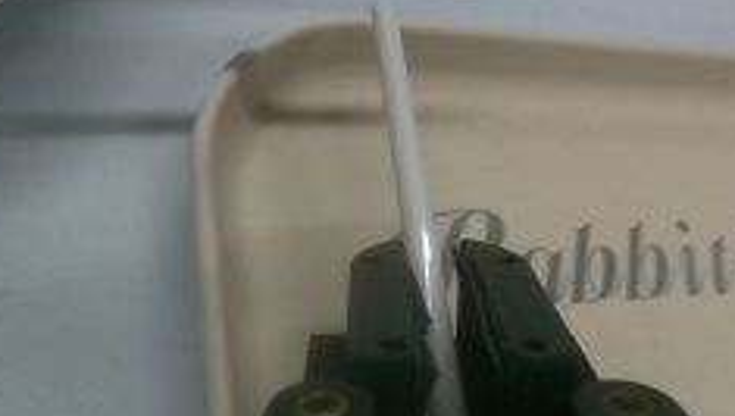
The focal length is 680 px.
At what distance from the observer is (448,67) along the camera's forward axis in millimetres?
148

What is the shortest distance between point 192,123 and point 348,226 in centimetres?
3.6

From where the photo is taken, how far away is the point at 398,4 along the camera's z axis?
163 mm

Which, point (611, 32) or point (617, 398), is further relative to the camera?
point (611, 32)

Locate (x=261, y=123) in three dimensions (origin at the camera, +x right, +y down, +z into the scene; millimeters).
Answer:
(-20, -16, 129)

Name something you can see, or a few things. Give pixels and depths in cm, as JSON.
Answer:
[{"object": "thin white plastic chopstick", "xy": [408, 164], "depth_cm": 10.5}, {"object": "cream rectangular tray", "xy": [705, 398], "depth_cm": 13.4}]

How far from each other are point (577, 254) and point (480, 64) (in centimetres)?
4.6

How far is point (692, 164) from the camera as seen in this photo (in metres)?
0.16

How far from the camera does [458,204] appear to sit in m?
0.14

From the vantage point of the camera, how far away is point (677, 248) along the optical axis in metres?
0.15

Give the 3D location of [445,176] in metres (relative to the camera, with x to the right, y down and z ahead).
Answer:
(0.016, -0.006, 0.139)

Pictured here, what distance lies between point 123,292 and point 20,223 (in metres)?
0.02

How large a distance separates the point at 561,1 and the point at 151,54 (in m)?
0.11

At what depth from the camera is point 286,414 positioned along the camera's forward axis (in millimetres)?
65

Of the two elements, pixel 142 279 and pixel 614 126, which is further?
pixel 614 126

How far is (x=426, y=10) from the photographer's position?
16.5 cm

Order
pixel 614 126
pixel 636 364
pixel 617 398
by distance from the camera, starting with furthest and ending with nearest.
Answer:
pixel 614 126 > pixel 636 364 > pixel 617 398

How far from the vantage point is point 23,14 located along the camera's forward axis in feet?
0.43
